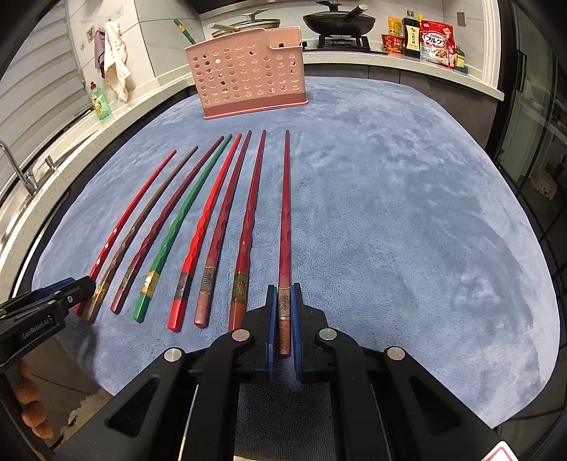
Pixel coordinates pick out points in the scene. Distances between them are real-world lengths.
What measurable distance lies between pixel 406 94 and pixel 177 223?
501 millimetres

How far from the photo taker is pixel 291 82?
284mm

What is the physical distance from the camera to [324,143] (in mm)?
223

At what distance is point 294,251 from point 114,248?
175 millimetres

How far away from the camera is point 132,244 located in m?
0.167

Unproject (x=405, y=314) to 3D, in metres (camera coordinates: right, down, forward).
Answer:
(0.069, 0.043, 0.108)

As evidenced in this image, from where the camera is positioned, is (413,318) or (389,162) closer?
(413,318)

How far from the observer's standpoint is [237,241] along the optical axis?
0.154 meters

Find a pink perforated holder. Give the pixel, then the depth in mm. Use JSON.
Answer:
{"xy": [251, 74], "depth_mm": 268}

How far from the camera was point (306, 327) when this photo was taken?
8.0 cm

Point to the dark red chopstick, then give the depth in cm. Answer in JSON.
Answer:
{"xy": [285, 212], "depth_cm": 16.5}

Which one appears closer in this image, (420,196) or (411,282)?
(411,282)

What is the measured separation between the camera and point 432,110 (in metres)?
0.285

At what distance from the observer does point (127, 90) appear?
610 mm

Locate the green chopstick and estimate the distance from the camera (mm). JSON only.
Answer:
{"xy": [175, 227], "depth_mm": 166}

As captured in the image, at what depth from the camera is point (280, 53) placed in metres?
0.241

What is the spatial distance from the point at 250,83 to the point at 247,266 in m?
0.300

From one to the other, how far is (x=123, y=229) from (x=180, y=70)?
1.014 m

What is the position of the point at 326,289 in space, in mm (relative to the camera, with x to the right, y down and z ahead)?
(24, 30, 125)

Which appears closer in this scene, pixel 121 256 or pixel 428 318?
pixel 428 318
